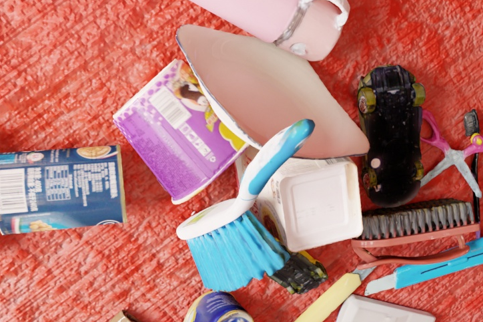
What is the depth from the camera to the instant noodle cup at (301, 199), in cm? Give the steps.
Edge pixels: (253, 208), (361, 207)
Real span parallel to the image plane ≈ 10.7 cm
Apparent span = √((361 − 253)² + (208 − 207)²) = 108 px
Focal length ≈ 610 px
Distance from the camera = focal length × real span ÷ apparent span = 610 × 10.7 ÷ 108 = 60.4 cm
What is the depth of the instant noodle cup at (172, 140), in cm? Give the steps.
Edge pixels: (144, 86), (213, 180)
Real span parallel to the image plane ≈ 10.9 cm
Apparent span = √((213 − 144)² + (180 − 86)²) = 117 px
Distance from the camera = focal length × real span ÷ apparent span = 610 × 10.9 ÷ 117 = 56.8 cm
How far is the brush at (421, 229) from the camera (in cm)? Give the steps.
Edge pixels: (351, 245), (479, 224)
Real span parallel to the image plane ≈ 14.9 cm
Apparent span = √((479 − 351)² + (245 − 224)²) = 130 px
Distance from the camera = focal length × real span ÷ apparent span = 610 × 14.9 ÷ 130 = 69.9 cm
